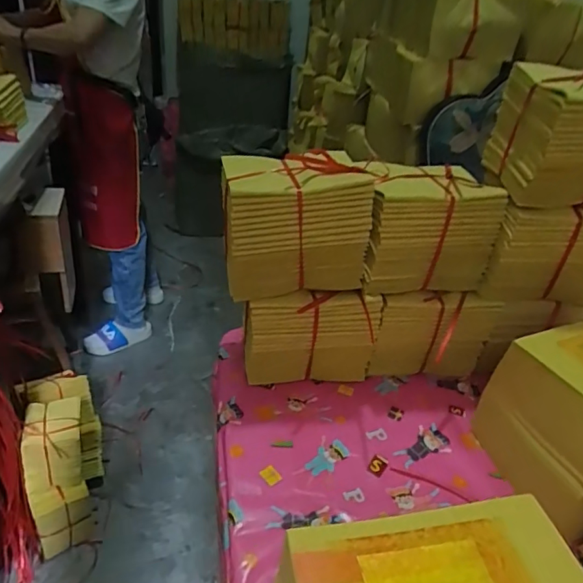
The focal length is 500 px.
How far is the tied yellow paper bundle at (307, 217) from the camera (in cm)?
59.8
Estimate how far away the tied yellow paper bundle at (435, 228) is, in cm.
63.7
